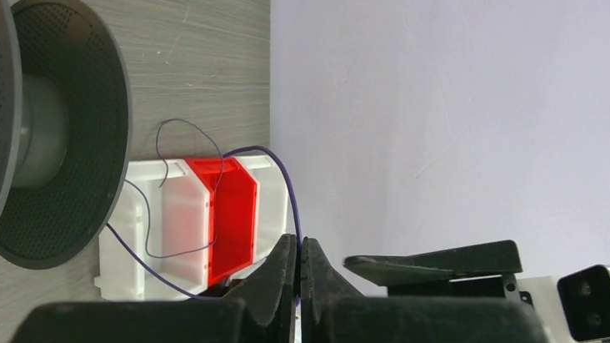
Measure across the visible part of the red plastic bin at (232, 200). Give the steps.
Actual size ≈ 18.4 cm
Edge pixels: (218, 158), (239, 270)
Apparent size = √((239 - 218)² + (270 - 158)²) = 114 px
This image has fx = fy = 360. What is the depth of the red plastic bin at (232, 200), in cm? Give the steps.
Depth = focal length × actual size / apparent size = 360 × 18.4 / 114 = 58.1 cm
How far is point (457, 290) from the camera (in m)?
0.26
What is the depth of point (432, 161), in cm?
68.5
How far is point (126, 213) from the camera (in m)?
0.39
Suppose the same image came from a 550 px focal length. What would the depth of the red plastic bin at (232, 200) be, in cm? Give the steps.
Depth = focal length × actual size / apparent size = 550 × 18.4 / 114 = 88.8 cm
